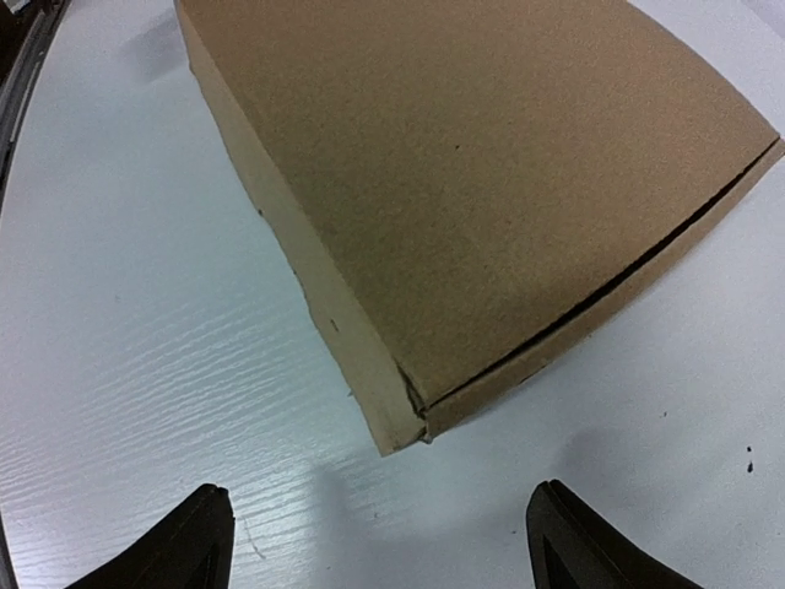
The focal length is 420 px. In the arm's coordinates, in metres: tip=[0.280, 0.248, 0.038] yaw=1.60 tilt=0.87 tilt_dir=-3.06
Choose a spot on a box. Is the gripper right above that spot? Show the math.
Box: at (472, 174)
Spot straight below the gripper: (389, 497)
Error right in the image: about 0.026 m
Error up in the image: about 0.082 m
Image right, in the arm's axes = (cos(yaw), sin(yaw)) = (cos(1.60), sin(1.60)) = (-0.029, 1.000)
Image up, in the arm's axes = (-sin(yaw), cos(yaw)) = (-1.000, -0.029)
Move = error right * image right + error up * image up = 0.026 * (-0.029, 1.000) + 0.082 * (-1.000, -0.029) = (-0.083, 0.024) m
Goal = tip + move = (0.280, 0.248) + (-0.083, 0.024) = (0.197, 0.272) m
Distance to move = sqrt((-0.083)^2 + 0.024^2) = 0.086 m
Lined up (within 0.02 m)? 0.086 >= 0.02, so no
